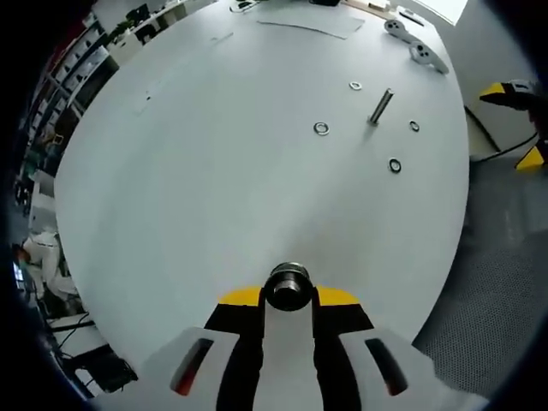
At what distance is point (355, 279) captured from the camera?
16.8cm

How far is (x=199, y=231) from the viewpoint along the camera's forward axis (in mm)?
184

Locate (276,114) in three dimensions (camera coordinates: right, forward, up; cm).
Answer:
(-1.1, 20.8, 11.9)

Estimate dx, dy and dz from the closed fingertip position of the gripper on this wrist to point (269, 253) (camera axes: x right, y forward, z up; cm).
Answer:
(-1.4, 5.2, 0.5)

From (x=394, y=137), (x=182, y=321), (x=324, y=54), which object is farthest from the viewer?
(x=324, y=54)

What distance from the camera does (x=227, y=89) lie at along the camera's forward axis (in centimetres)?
22.3

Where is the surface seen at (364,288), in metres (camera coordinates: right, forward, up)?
(0.083, 0.165, -0.085)

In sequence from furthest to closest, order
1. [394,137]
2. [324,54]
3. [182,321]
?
[324,54], [394,137], [182,321]

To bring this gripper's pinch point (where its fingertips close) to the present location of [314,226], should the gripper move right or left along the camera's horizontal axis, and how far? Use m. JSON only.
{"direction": "right", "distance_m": 0.032}

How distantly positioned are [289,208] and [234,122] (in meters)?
0.133

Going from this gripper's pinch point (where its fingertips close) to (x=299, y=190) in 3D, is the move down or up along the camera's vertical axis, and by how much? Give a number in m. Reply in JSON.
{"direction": "up", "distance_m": 0.069}

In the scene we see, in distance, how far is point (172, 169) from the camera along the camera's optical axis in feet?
0.657

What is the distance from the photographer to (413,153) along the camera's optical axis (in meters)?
0.192

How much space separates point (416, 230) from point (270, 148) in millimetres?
199

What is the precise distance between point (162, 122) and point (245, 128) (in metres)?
0.155

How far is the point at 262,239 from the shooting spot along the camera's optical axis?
180mm

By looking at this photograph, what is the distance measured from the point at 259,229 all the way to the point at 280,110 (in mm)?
151

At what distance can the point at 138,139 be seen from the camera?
0.711 ft

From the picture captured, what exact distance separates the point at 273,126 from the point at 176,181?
5.47 inches

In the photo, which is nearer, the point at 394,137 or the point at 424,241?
the point at 424,241

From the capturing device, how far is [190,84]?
233 millimetres

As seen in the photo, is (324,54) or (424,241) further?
(324,54)

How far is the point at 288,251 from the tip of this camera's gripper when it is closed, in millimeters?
53

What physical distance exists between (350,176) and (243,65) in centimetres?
26.0

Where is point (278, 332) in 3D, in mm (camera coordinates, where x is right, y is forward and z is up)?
(-7, 160, -132)

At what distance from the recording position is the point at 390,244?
17.2 centimetres
